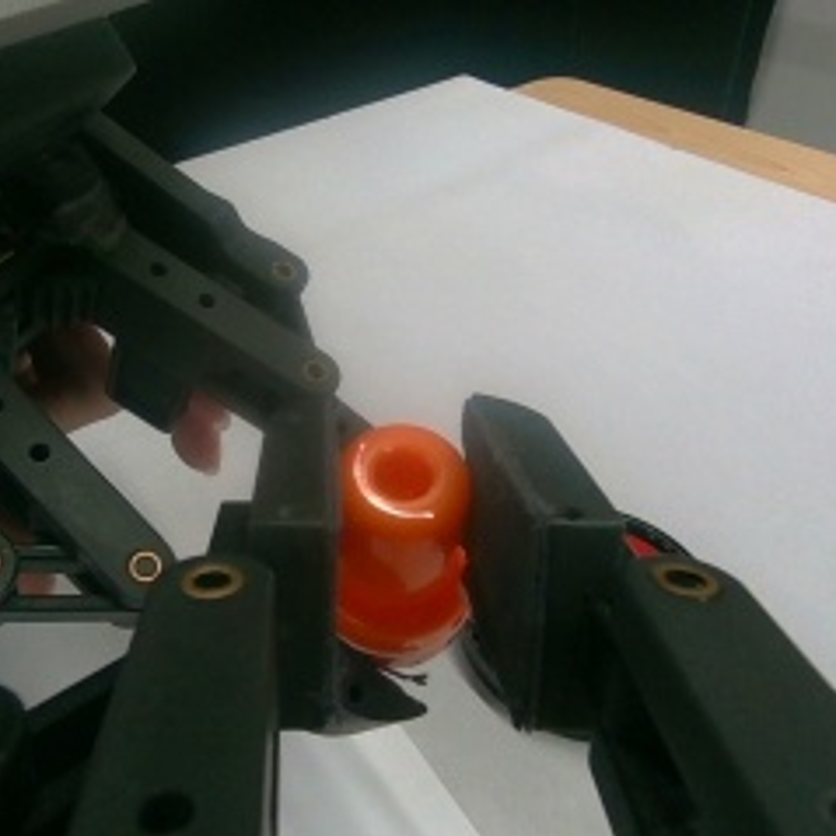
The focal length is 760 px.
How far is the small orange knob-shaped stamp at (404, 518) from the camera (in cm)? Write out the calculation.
Physical size ≈ 3.1 cm
Endpoints: (400, 666), (407, 428)
Apparent size = sqrt((407 - 400)^2 + (666 - 428)^2) = 238 px
Distance = focal length * physical size / apparent size = 760 * 3.1 / 238 = 9.9 cm
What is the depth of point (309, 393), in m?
0.14
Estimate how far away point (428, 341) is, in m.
0.32
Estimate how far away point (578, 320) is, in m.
0.33
